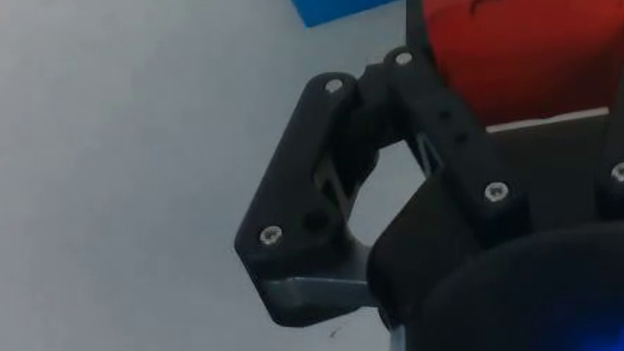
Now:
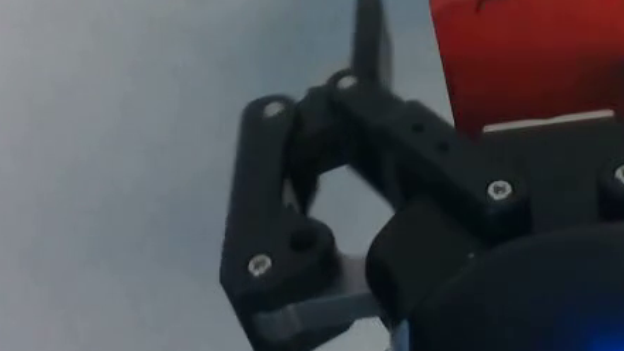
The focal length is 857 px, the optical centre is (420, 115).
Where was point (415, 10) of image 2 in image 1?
[289, 13]
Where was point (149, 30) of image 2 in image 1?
[69, 51]
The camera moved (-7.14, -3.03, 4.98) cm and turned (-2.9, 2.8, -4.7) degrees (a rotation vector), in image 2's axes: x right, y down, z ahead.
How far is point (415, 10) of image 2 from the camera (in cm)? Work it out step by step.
Same point in image 1: (289, 13)
Lens distortion: small
Corrected for the turn = (289, 13) rotated by (2.9, -2.8, 4.7) degrees = (255, -45)
Parallax in x = 255 - 415 = -160 px
Pixels from centre = 255 - 420 = -165 px
Depth = (focal length × move right - pixels from centre × move ahead) / parallax = (857 × (-7.14) - (-165) × 4.98) / (-160) = (-6118.98 - (-821.7)) / (-160) = -5297.28 / (-160) = 33.1 cm
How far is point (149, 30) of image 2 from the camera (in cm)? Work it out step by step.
Same point in image 1: (69, 51)
Lens distortion: small
Corrected for the turn = (69, 51) rotated by (2.9, -2.8, 4.7) degrees = (25, -26)
Parallax in x = 25 - 149 = -124 px
Pixels from centre = 25 - 420 = -395 px
Depth = (focal length × move right - pixels from centre × move ahead) / parallax = (857 × (-7.14) - (-395) × 4.98) / (-124) = (-6118.98 - (-1967.1)) / (-124) = -4151.88 / (-124) = 33.5 cm
